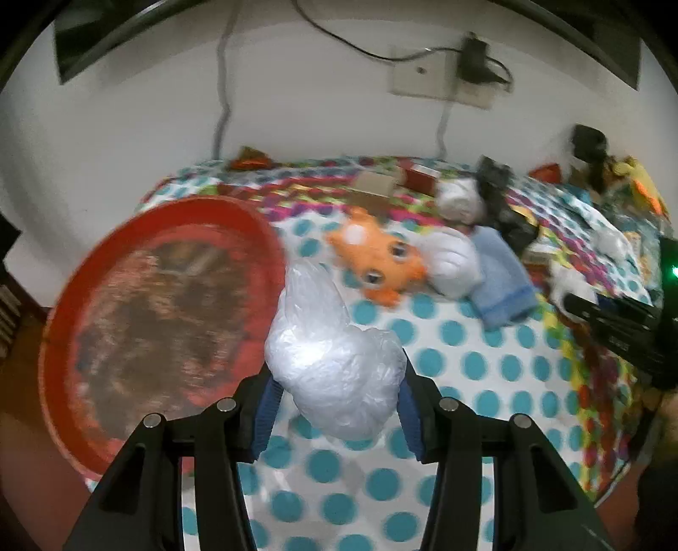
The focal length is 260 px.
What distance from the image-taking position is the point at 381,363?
0.330 feet

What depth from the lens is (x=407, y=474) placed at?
0.457 ft

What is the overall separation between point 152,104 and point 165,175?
15.3cm

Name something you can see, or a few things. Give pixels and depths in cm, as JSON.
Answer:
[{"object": "blue sock", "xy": [502, 284], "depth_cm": 19.9}, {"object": "white roll", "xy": [451, 263], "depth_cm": 19.3}, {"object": "orange toy", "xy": [377, 259], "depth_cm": 20.2}, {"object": "round red tray", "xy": [161, 314], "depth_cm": 22.2}]

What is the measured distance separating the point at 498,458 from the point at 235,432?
0.083 m

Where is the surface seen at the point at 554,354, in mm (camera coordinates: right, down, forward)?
(207, 63, 180)

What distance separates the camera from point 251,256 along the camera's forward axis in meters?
0.263

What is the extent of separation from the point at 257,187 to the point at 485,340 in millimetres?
347

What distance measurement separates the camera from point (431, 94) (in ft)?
0.974

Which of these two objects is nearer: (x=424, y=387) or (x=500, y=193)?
(x=424, y=387)

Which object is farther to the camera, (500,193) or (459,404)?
(500,193)

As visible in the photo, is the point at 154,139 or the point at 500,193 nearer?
the point at 500,193

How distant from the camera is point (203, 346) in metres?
0.202

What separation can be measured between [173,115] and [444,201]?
1.468ft

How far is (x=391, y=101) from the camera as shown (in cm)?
31.9

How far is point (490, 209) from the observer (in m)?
0.231

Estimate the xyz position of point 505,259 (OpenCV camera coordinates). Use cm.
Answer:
(15.2, -2.6, 20.0)

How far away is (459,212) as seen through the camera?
0.274 meters
